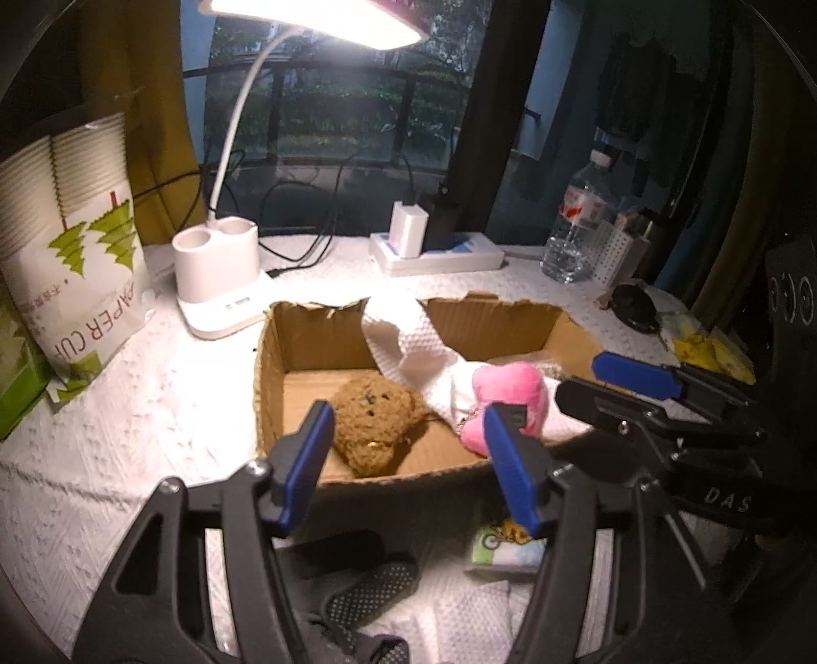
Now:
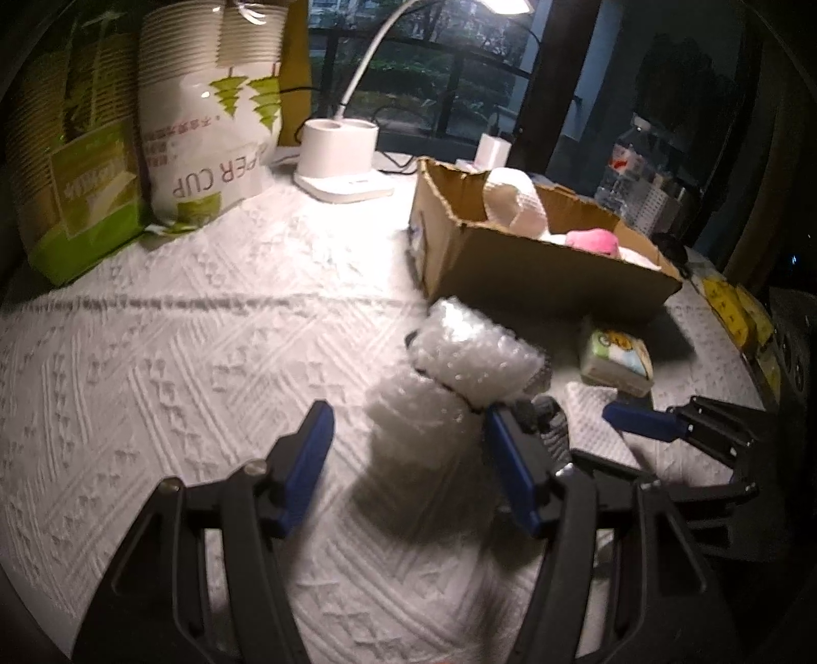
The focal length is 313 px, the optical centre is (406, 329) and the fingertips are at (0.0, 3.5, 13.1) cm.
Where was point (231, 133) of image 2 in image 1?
[85, 291]
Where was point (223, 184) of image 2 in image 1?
[95, 341]
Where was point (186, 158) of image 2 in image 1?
[52, 327]
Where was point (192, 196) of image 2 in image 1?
[72, 359]
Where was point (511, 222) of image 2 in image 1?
[399, 364]
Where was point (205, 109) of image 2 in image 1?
[51, 276]
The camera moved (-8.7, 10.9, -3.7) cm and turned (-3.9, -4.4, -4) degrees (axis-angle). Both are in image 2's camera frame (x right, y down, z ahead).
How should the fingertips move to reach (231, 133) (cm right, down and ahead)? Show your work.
In image 1: (85, 291)
Lens distortion: too large to triangulate
Estimated depth: about 19.5 cm
Right of the camera: about -14.8 cm
Down from the camera: about -16.6 cm
Offset = (right, down, depth) - fingertips = (-14.8, -16.6, 19.5) - (0.0, 3.5, 13.1) = (-14.8, -20.1, 6.4) cm
Would the fingertips close on that exact spot? no
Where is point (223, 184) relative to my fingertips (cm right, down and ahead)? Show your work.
In image 1: (95, 341)
Lens distortion: too large to triangulate
Estimated depth: about 21.9 cm
Right of the camera: about -16.0 cm
Down from the camera: about -12.8 cm
Offset = (right, down, depth) - fingertips = (-16.0, -12.8, 21.9) - (0.0, 3.5, 13.1) = (-16.0, -16.3, 8.8) cm
Would the fingertips close on that exact spot? no
